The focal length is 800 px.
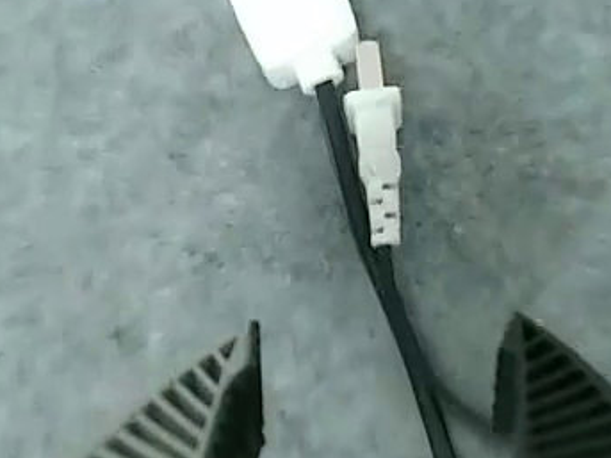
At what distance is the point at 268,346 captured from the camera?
218mm

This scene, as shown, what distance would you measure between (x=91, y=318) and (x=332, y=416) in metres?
0.07

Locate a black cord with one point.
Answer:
(410, 346)

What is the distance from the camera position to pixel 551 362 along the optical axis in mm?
111

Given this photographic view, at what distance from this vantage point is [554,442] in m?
0.09

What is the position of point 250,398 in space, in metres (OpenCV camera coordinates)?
(-0.008, 0.024, 0.116)

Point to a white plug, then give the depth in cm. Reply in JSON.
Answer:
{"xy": [380, 159], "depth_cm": 20.5}

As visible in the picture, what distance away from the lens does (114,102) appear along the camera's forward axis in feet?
0.80

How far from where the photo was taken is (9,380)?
22.7 cm

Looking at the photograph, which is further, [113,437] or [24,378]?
[24,378]

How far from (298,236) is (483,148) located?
0.06 metres

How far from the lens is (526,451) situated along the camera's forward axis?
0.308 feet

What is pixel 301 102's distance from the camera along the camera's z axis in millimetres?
233

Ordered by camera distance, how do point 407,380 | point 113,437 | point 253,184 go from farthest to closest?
1. point 253,184
2. point 407,380
3. point 113,437

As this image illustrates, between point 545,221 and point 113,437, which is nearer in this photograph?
point 113,437

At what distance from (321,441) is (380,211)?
0.06 meters

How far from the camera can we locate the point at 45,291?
23.2 centimetres

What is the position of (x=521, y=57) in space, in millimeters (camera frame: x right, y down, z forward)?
(61, -49, 225)

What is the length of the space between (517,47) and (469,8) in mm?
19
